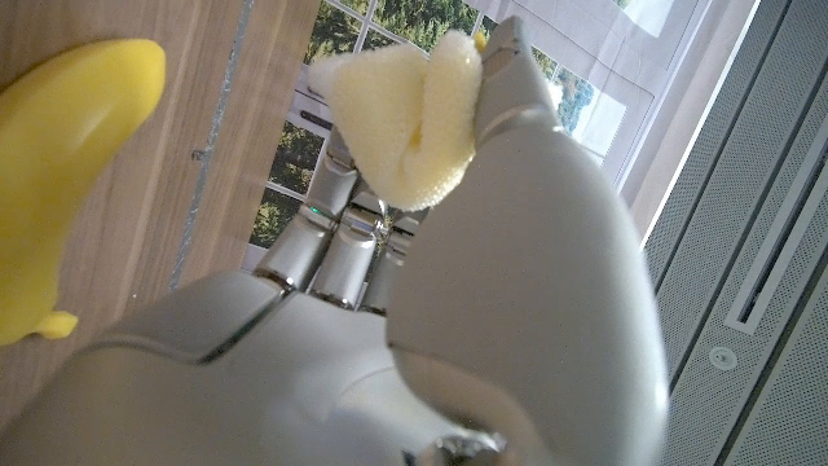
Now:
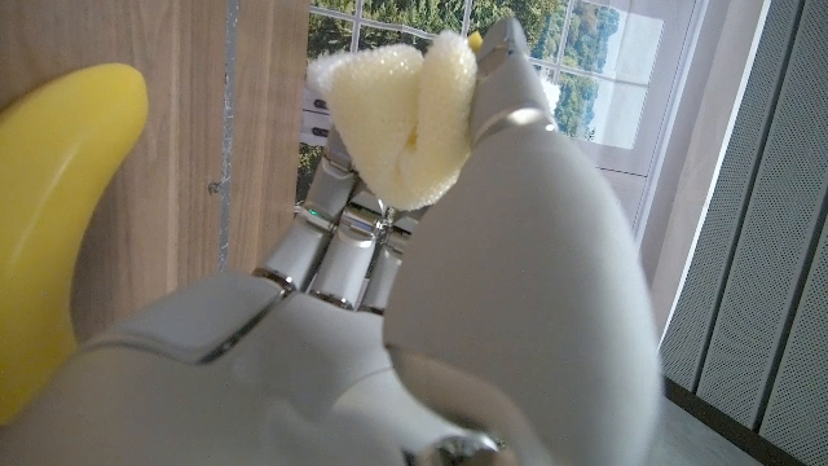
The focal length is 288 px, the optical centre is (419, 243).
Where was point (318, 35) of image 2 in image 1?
[326, 24]
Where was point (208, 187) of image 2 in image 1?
[192, 153]
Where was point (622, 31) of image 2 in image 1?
[594, 106]
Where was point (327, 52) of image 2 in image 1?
[332, 43]
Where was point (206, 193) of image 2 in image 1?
[189, 159]
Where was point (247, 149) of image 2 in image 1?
[236, 121]
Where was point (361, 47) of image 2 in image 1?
[365, 47]
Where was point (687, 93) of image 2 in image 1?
[633, 173]
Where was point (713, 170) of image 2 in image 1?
[640, 241]
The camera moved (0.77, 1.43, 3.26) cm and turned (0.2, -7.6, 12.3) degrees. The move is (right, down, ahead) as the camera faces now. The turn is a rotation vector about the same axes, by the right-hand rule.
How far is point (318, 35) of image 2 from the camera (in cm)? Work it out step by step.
Match in image 1: (326, 24)
Lens distortion: small, but non-square pixels can throw off triangulation
Estimated depth ≈ 53.1 cm
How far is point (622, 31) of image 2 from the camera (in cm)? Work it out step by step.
Match in image 1: (594, 106)
Lens distortion: small, but non-square pixels can throw off triangulation
Estimated depth ≈ 58.3 cm
